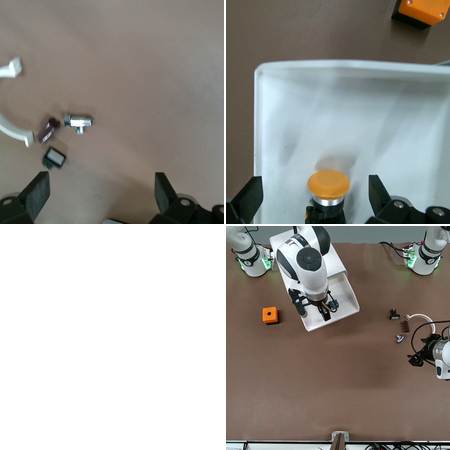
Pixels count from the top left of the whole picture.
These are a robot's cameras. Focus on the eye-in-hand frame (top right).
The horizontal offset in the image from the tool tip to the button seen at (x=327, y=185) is 1.1 centimeters right.
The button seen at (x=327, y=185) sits 15.5 centimeters from the camera.
